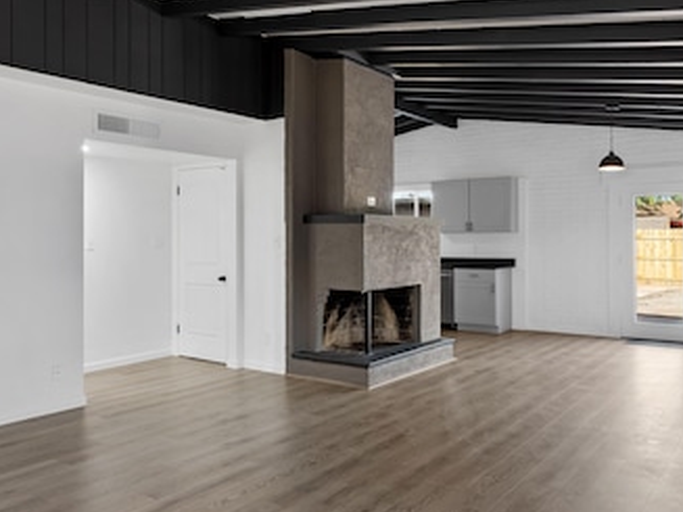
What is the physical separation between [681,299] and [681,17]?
497cm

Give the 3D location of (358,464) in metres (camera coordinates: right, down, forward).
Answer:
(0.09, 1.21, 4.10)

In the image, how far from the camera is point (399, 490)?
12.2 feet

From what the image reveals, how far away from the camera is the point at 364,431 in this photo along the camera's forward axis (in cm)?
479

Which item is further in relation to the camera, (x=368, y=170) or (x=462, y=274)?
(x=462, y=274)

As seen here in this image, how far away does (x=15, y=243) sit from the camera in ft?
16.1

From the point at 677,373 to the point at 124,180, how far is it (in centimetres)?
574

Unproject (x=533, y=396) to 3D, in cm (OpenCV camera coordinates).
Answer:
(158, 115, 585)

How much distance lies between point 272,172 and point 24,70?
2.61 meters

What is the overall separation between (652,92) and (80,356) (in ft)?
17.8

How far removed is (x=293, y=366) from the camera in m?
6.63

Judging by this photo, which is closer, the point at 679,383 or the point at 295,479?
the point at 295,479

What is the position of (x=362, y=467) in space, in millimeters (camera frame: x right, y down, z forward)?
(116, 1210, 4069)

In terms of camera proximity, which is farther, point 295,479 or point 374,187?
point 374,187

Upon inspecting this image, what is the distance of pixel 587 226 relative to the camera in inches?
364

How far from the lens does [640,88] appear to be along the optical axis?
20.8 ft

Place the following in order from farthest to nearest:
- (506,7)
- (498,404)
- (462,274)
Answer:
1. (462,274)
2. (498,404)
3. (506,7)

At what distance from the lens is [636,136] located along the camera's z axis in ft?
28.8

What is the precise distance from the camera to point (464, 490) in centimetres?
372

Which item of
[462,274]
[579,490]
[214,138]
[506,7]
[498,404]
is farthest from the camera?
[462,274]

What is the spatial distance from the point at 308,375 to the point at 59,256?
2497mm

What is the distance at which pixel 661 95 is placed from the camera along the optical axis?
6.47m

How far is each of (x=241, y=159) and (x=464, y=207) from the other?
4058 millimetres
